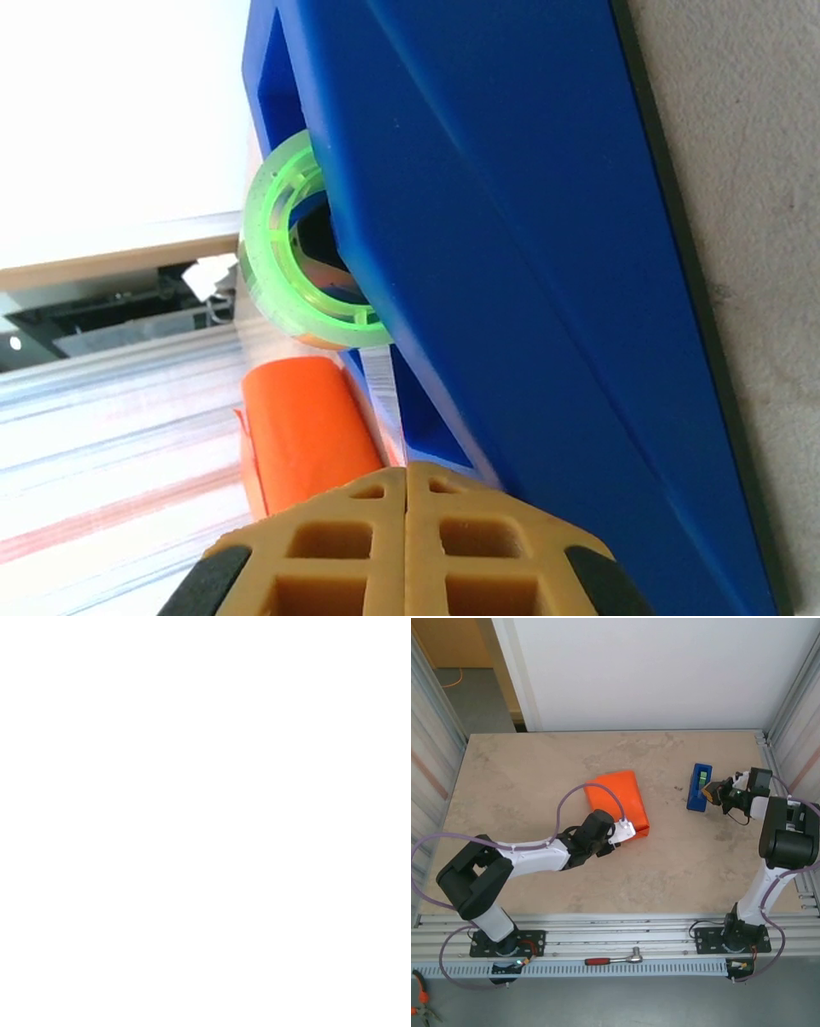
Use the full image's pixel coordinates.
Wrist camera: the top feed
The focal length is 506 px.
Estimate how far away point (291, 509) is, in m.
0.074
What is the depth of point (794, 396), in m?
0.089
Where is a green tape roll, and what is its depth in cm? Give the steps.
Location: (284, 247)
Edge pixels: (260, 165), (332, 346)
Apparent span = √((332 - 260)² + (346 - 165)²) = 195 px
Physical span ≈ 3.4 cm
Distance from the camera = focal length · physical span / apparent span = 506 · 3.4 / 195 = 8.8 cm
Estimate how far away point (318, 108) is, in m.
0.078
